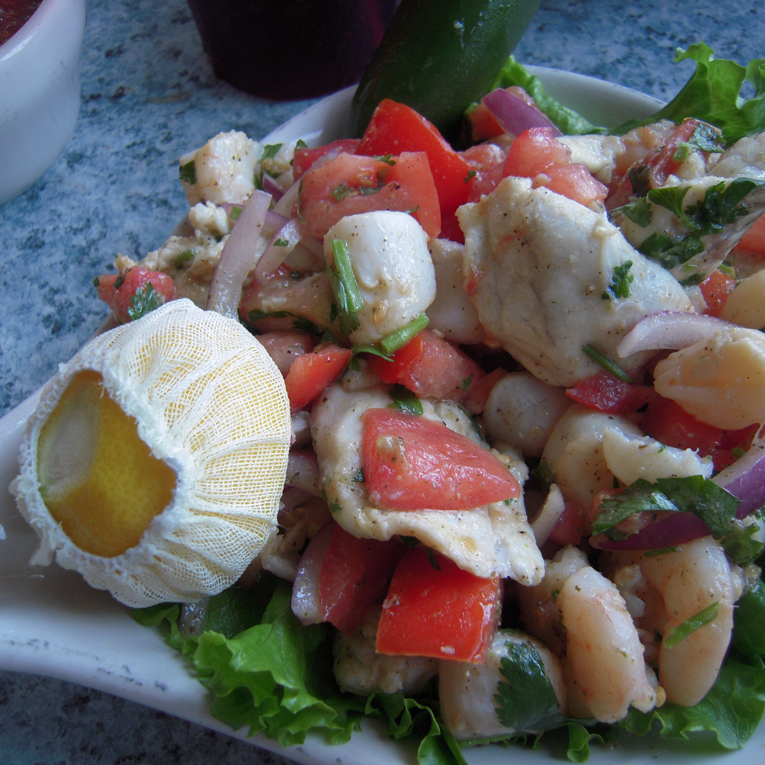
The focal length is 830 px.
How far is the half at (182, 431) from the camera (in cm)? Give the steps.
Endpoints: (176, 299), (176, 601)
Physical size ~ 6.2 cm
Size in the image = 601 - 299 = 302 px
Distance from the camera = focal length * physical size / size in the image = 830 * 6.2 / 302 = 17.0 cm
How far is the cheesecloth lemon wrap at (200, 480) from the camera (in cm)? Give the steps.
Endpoints: (151, 311), (149, 606)
Physical size ~ 6.0 cm
Size in the image = sqrt((151 - 149)**2 + (606 - 311)**2) = 295 px
Distance from the camera = focal length * physical size / size in the image = 830 * 6.0 / 295 = 16.9 cm
